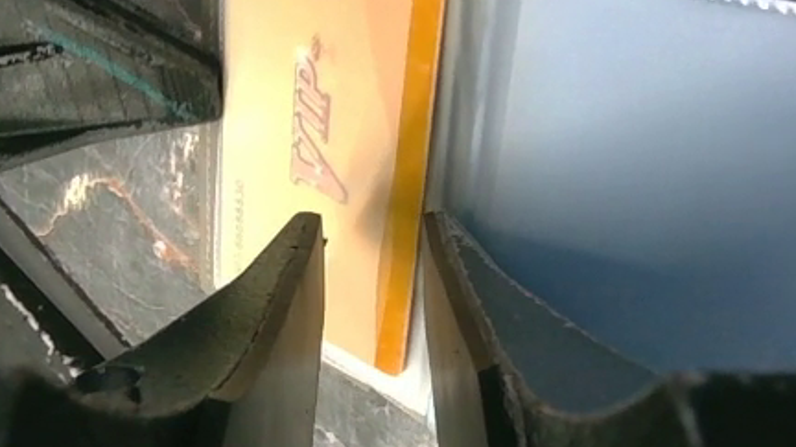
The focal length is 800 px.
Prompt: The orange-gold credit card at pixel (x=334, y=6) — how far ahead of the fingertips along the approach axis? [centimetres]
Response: 4 centimetres ahead.

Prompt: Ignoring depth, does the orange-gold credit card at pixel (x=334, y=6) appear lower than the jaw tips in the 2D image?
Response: No.

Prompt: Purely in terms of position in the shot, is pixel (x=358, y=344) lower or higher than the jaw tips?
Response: Pixel (x=358, y=344) is lower in the shot.

